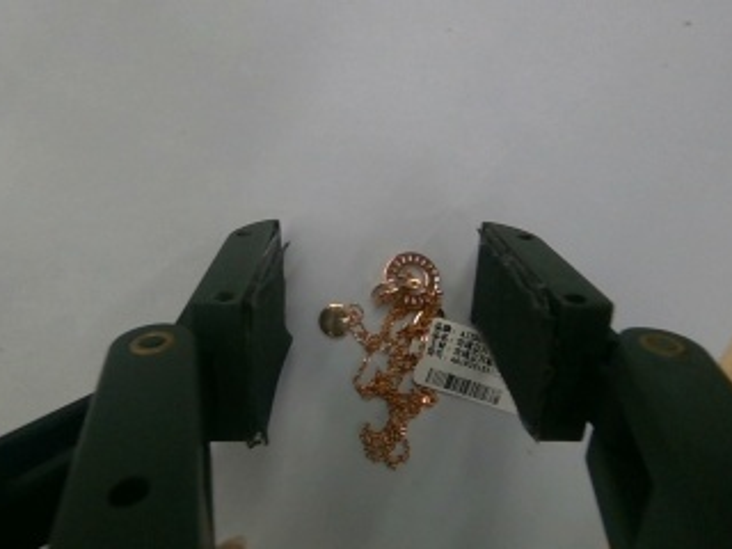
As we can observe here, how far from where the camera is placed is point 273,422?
0.354 feet

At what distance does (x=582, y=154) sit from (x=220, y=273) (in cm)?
9.1

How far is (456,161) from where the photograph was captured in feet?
0.39

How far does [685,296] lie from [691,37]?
0.07 meters

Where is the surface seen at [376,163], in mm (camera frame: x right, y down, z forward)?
(2, -26, 117)

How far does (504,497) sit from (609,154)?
8.4 cm

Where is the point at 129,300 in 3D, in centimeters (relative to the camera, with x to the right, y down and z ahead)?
(-5.3, 0.6, 10.8)

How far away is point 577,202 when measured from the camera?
4.73 inches

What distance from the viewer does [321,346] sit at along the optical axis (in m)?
0.11

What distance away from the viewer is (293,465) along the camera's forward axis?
107 mm

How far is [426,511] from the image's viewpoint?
10.8cm

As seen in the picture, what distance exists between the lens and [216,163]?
11.4 centimetres

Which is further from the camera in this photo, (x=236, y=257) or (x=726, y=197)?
(x=726, y=197)

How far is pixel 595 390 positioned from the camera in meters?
0.07

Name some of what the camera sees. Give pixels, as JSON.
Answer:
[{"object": "necklace", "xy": [390, 378]}]

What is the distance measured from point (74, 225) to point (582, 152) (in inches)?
4.73

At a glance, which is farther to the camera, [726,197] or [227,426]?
[726,197]

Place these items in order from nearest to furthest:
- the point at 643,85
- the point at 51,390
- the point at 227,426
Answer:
the point at 227,426, the point at 51,390, the point at 643,85
